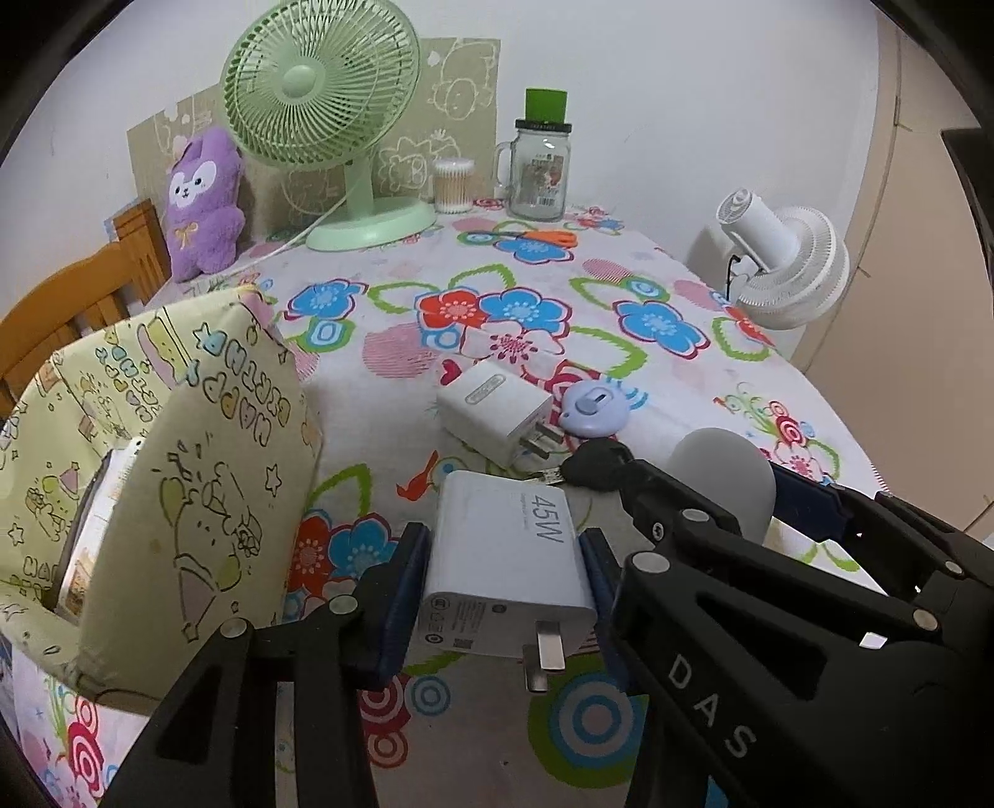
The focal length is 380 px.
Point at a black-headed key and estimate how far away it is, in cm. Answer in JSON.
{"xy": [591, 470], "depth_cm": 18.3}
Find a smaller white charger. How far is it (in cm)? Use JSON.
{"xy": [494, 414], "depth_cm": 17.8}
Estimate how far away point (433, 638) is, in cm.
9.6
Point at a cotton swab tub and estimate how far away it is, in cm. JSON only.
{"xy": [452, 185], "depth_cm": 43.5}
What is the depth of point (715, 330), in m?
0.286
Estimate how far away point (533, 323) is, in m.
0.273
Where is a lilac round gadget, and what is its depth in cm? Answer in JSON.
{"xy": [591, 414], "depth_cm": 19.9}
